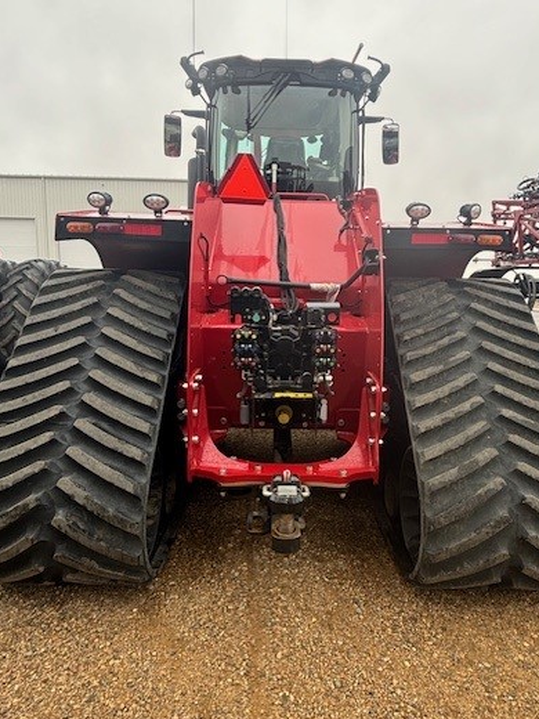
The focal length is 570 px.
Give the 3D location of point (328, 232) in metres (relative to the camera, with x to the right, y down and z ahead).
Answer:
(0.31, -0.67, 3.01)

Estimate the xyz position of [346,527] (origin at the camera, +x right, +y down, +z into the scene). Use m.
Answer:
(0.41, 0.90, 3.04)

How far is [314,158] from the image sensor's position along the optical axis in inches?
153

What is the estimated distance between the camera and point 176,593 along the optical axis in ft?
7.98

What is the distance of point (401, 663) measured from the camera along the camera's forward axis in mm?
2027

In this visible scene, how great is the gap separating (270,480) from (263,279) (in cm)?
91

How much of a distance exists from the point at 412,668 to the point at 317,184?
295cm

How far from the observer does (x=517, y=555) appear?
2192 mm

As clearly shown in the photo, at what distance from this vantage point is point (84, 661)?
203cm

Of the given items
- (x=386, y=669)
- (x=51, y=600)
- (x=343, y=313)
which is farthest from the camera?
(x=343, y=313)

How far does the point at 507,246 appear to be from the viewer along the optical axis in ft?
9.69

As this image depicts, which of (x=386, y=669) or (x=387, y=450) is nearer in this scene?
(x=386, y=669)

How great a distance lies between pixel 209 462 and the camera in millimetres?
2555

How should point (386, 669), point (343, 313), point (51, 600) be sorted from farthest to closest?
point (343, 313)
point (51, 600)
point (386, 669)

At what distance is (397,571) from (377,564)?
10cm

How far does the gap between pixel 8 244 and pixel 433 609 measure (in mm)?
29650

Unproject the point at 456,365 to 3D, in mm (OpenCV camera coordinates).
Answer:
(835, 27, 2533)

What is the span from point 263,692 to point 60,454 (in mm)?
1147

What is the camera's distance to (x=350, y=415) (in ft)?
9.26

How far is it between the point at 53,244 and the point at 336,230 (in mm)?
27683

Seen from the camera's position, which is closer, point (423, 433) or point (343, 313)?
point (423, 433)

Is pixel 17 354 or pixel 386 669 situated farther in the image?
pixel 17 354

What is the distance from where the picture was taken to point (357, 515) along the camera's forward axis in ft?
10.5
